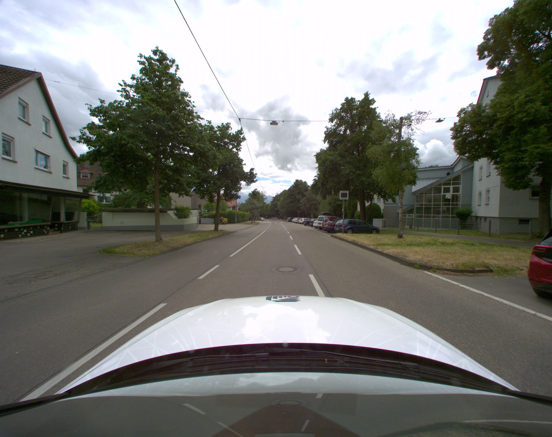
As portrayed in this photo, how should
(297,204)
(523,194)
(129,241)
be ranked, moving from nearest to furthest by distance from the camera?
(129,241)
(523,194)
(297,204)

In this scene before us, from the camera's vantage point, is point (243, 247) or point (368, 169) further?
point (368, 169)

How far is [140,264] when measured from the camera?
6.99 meters

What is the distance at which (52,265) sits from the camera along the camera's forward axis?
21.1 ft

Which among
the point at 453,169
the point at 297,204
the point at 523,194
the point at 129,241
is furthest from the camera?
the point at 297,204

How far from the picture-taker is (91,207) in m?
28.1

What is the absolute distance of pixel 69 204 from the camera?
1726 centimetres

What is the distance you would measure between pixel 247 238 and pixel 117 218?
13363 mm

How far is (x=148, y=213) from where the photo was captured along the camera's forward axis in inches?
793

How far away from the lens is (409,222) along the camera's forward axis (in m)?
31.5

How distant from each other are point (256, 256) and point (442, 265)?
5.93 metres

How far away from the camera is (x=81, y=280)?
17.6 ft

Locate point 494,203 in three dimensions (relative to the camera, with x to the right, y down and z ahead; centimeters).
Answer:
(1877, -122, 1809)

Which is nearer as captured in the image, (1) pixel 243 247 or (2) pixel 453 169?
(1) pixel 243 247

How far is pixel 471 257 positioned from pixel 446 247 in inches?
92.7

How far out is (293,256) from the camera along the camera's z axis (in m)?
8.00

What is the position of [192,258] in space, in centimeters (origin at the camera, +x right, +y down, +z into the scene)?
(-339, 158, 801)

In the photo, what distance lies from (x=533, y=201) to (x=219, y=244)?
23.4 metres

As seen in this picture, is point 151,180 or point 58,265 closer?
point 58,265

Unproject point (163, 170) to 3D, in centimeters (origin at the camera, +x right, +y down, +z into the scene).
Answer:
(-638, -253, 1133)

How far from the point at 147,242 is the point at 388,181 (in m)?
14.1

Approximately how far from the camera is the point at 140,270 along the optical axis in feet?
20.6

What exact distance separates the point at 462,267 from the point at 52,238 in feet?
64.8
